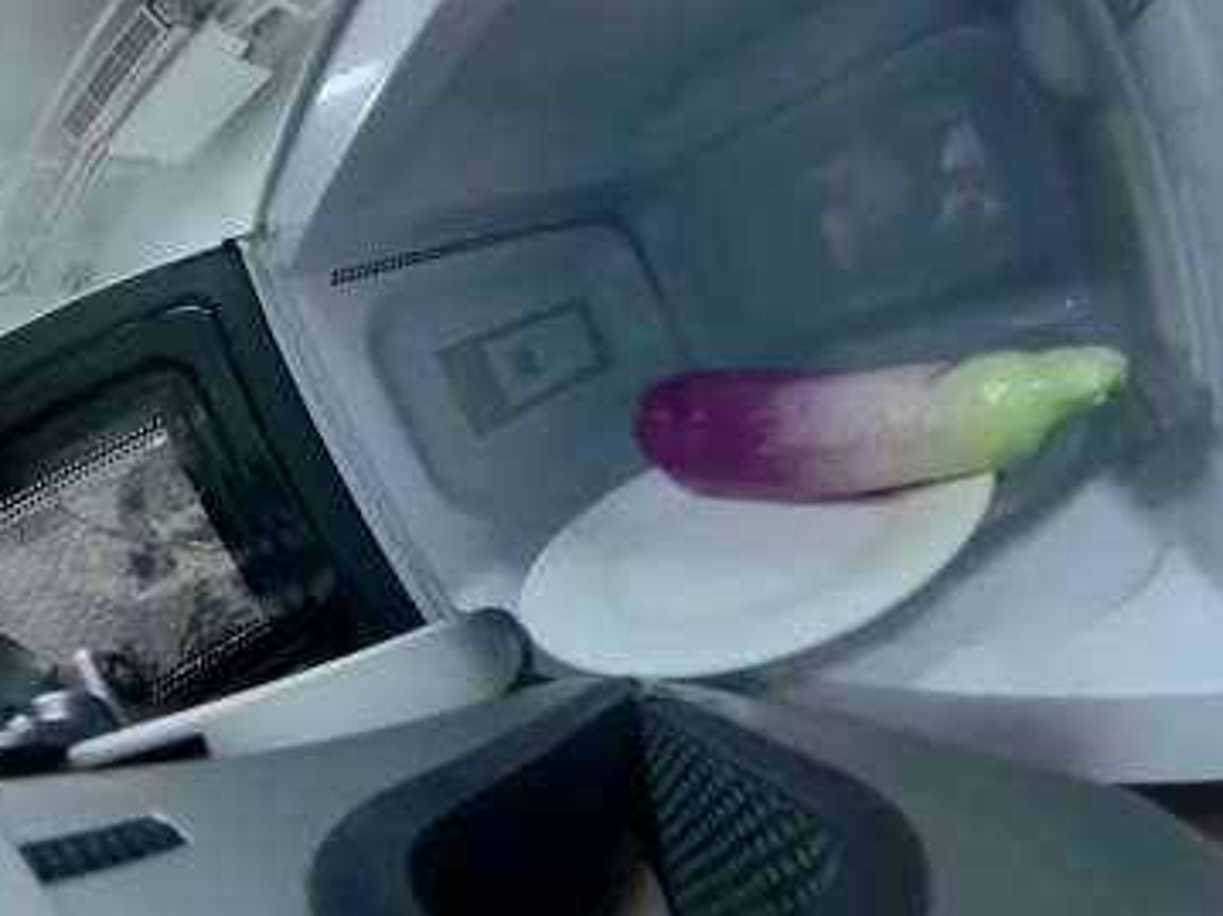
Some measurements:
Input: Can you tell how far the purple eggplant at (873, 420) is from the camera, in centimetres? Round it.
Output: 14 centimetres
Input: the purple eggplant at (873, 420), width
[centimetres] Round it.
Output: 4 centimetres
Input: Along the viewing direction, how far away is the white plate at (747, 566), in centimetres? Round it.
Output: 15 centimetres
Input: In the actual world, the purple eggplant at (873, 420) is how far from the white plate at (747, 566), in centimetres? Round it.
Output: 6 centimetres
